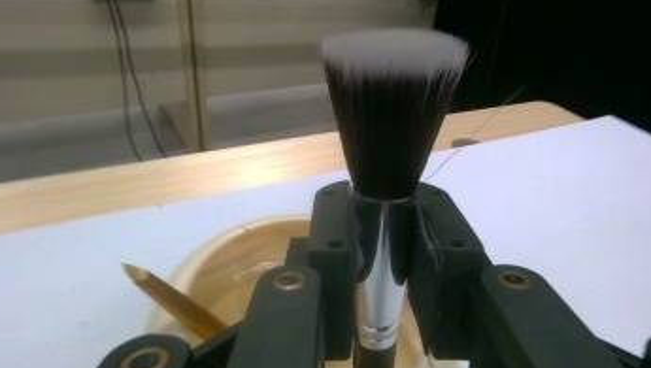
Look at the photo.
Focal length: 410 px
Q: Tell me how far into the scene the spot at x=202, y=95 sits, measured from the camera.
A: Roughly 1.44 metres.
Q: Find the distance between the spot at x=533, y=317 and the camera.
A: Roughly 0.06 metres.
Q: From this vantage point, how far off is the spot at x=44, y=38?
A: Roughly 1.11 metres.
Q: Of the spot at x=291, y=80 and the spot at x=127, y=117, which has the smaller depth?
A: The spot at x=127, y=117.
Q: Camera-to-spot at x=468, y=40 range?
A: Roughly 1.36 metres.
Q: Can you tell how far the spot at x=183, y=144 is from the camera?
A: Roughly 1.58 metres.
